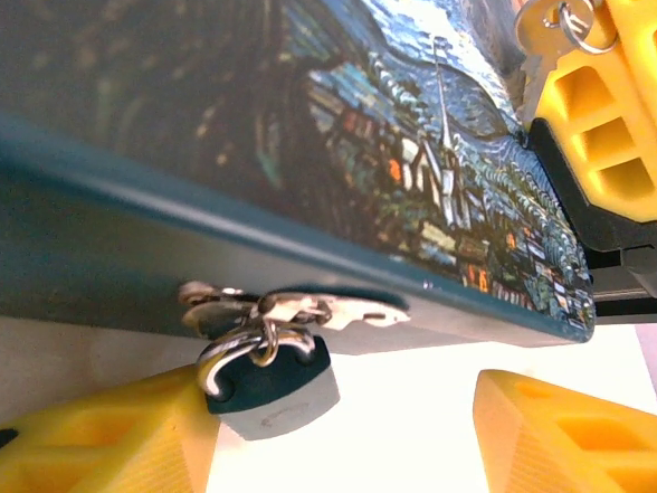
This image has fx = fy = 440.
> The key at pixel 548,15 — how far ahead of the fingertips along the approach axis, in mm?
27 mm
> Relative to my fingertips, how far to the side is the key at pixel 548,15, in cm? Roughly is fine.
right by 4 cm
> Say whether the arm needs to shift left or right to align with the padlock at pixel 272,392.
left
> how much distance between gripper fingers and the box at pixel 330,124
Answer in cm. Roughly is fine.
6 cm
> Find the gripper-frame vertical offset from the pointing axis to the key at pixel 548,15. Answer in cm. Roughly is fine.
up by 7 cm
